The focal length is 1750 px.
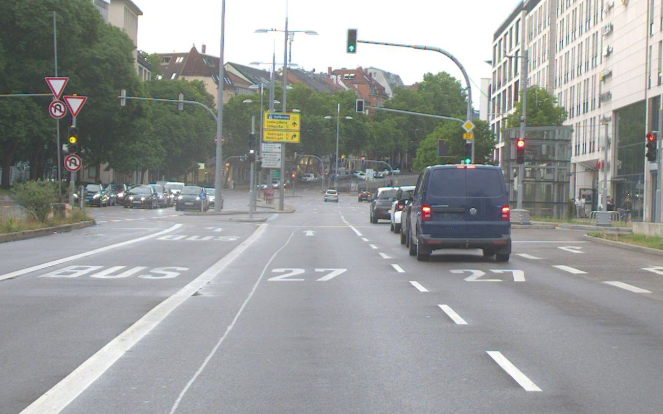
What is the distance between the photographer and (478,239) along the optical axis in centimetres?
3492

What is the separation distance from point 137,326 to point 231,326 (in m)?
1.02

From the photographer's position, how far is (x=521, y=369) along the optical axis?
1485cm

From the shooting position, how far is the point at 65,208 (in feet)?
189

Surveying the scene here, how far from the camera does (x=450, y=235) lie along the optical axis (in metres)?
35.0

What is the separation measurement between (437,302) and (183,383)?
348 inches

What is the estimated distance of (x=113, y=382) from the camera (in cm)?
1364

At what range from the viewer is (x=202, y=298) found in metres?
22.9

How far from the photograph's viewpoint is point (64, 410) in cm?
1205

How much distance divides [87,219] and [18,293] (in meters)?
32.4

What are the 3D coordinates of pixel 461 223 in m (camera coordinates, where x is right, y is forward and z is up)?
(2.59, 34.95, -0.33)

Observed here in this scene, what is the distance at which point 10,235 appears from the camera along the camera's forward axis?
4282 cm

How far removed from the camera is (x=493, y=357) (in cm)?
1581

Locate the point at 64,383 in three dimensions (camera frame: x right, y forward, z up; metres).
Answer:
(-2.04, 13.37, -1.34)

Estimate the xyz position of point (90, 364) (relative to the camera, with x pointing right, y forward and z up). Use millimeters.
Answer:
(-2047, 14892, -1332)
